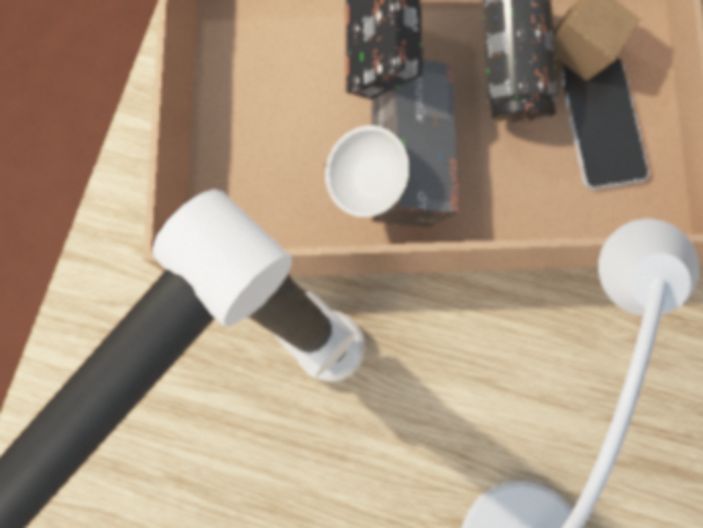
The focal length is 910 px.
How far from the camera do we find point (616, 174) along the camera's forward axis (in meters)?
1.028

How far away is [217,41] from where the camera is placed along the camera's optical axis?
3.710 feet

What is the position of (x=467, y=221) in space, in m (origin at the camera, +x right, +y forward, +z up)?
(0.134, 1.048, 0.049)

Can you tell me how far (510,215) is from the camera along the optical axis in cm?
104.3

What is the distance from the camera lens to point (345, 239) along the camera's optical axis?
106.1 centimetres

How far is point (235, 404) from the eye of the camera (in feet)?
3.424

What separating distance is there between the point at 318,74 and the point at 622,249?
0.549m

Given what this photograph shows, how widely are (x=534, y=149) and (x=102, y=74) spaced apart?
4.503 feet

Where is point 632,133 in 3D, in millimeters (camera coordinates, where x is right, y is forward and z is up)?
(327, 1035, 151)

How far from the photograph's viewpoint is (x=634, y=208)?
1.026 metres

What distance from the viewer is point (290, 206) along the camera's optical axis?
107.7cm

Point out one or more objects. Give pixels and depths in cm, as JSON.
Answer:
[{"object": "jar", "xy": [520, 51], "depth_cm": 98.4}, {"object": "box", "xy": [422, 145], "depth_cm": 98.5}]

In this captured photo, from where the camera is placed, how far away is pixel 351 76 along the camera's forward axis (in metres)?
0.995
